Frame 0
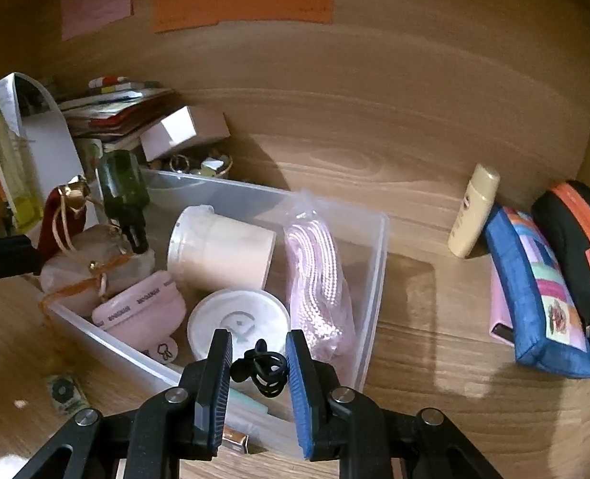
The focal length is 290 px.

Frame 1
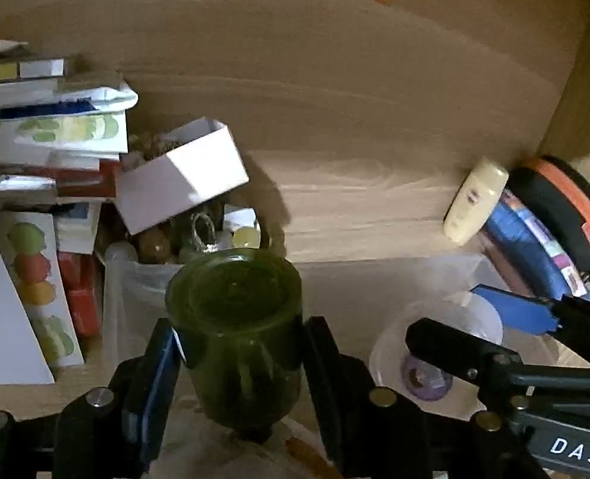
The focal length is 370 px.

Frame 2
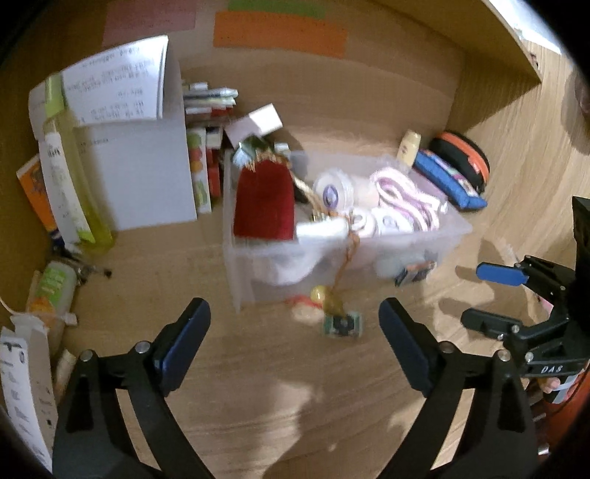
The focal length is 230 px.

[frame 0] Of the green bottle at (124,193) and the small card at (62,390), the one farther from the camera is the green bottle.
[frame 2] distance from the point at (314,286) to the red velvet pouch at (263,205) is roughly 8.1 cm
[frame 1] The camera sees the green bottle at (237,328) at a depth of 9.7 cm.
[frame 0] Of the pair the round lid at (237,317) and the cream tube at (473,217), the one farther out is the cream tube.
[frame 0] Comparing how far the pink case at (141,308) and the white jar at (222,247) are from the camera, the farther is the white jar.
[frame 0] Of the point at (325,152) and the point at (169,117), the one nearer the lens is the point at (169,117).
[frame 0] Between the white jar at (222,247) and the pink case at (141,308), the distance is 6.9 cm.
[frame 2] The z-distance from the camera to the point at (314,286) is 19.5 cm.
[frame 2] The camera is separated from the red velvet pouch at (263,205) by 17.9 cm.
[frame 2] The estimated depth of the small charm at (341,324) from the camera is 17.7 cm.
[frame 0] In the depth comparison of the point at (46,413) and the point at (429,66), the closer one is the point at (46,413).
